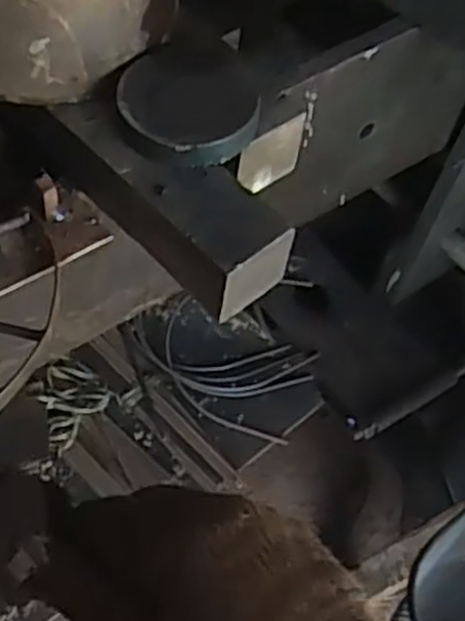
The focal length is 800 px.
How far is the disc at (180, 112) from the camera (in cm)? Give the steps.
Opposite edges: (116, 102), (260, 102)
Real size ≈ 8.4 cm
Apparent size = 260 − 116 = 144 px
Depth = focal length × real size ÷ apparent size = 800 × 8.4 ÷ 144 = 46.7 cm
